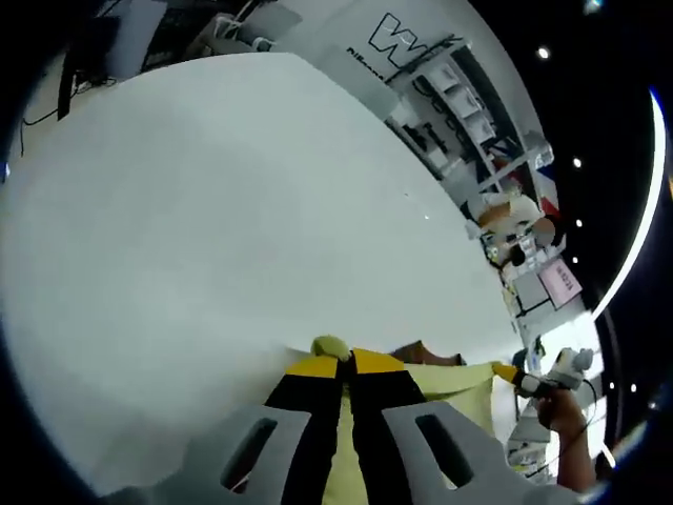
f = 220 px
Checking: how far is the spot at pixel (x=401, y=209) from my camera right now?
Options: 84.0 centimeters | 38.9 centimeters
38.9 centimeters
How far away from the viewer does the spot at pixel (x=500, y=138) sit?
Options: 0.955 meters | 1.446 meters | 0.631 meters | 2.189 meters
2.189 meters
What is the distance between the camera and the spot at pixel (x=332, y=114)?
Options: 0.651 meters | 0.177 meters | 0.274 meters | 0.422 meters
0.422 meters
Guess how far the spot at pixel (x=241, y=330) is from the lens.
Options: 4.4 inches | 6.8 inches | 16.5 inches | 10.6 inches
4.4 inches
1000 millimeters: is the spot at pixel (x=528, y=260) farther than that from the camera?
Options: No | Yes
Yes
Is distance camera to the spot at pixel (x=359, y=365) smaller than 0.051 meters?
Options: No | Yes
No
